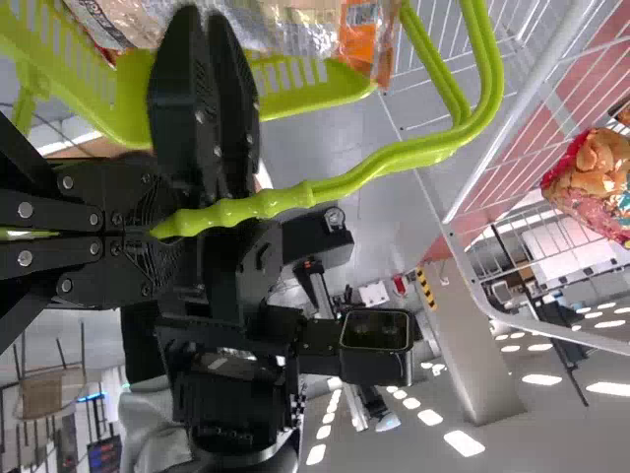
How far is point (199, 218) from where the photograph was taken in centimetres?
16.4

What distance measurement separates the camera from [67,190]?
12.2 centimetres

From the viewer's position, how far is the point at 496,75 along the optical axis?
187 millimetres

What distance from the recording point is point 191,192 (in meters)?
0.169

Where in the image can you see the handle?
(385, 164)

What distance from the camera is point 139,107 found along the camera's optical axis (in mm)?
338

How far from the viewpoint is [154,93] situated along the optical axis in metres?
0.144

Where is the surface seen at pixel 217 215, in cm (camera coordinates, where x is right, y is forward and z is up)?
(-4.1, 16.4, 0.7)

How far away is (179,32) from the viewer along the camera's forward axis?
0.510 ft

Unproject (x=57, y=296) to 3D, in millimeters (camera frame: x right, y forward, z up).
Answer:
(-83, 124, -21)

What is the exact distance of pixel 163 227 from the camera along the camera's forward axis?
16.2 centimetres
